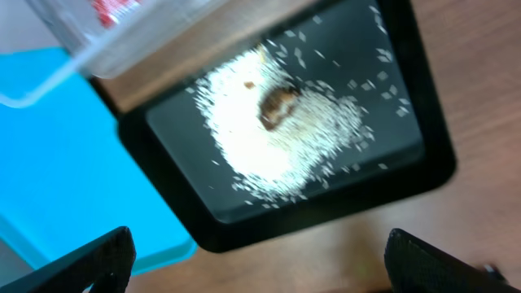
Question: What's the distance from my viewpoint to the black tray @ [168, 142]?
Answer: 295 mm

Question: By how much, and which way, is the black tray @ [168, 142] off to the side of the gripper?
Answer: 101 mm to the left

